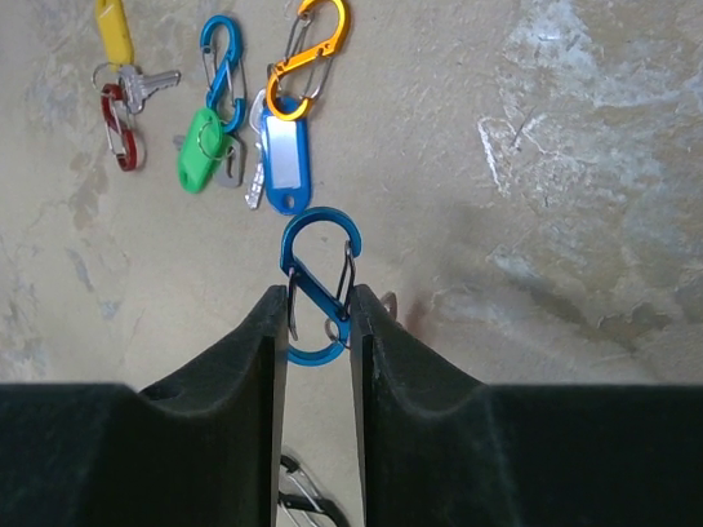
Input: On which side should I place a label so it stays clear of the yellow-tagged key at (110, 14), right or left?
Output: Right
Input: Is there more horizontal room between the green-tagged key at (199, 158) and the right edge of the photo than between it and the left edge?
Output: Yes
